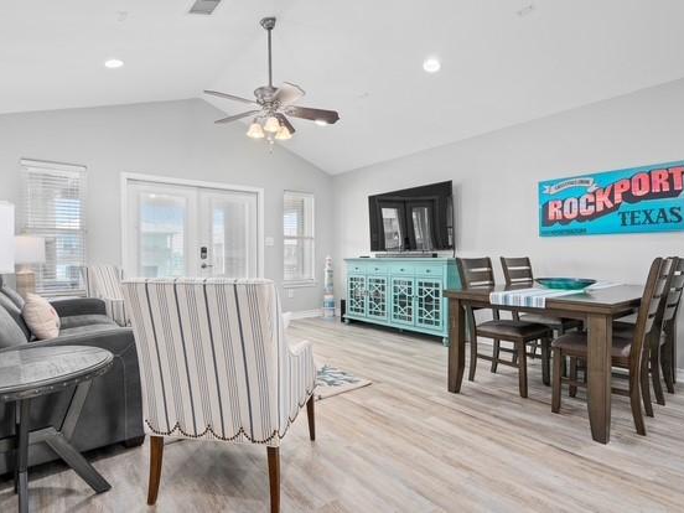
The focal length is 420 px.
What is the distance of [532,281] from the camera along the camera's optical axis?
381 cm

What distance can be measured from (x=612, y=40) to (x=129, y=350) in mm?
3895

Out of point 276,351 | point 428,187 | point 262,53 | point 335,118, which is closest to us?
point 276,351

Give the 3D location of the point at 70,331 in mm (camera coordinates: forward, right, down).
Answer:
(3159, -2068, 570)

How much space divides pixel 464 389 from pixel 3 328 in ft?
9.46

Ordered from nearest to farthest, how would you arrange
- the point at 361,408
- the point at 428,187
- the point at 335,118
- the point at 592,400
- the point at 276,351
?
the point at 276,351
the point at 592,400
the point at 361,408
the point at 335,118
the point at 428,187

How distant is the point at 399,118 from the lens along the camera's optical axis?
4937 millimetres

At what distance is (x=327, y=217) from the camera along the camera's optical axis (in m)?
6.91

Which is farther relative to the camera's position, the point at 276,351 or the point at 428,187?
the point at 428,187

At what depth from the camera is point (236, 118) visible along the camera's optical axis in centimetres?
356

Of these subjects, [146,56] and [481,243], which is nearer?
[146,56]

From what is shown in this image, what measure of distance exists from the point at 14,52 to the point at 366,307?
4437mm

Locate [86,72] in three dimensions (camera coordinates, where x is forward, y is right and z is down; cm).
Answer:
(369, -227, -163)

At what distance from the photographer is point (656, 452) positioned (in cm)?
219

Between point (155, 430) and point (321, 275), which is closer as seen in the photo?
point (155, 430)

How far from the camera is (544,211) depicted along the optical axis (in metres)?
4.22

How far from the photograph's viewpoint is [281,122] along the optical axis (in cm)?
339

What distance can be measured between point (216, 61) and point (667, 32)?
12.5ft

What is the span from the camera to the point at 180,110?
536 centimetres

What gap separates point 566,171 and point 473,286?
1616 mm

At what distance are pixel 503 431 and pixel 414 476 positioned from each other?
30.2 inches

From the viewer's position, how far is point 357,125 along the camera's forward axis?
533 cm

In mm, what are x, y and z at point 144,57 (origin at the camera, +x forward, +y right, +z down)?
(3727, -1767, -1778)
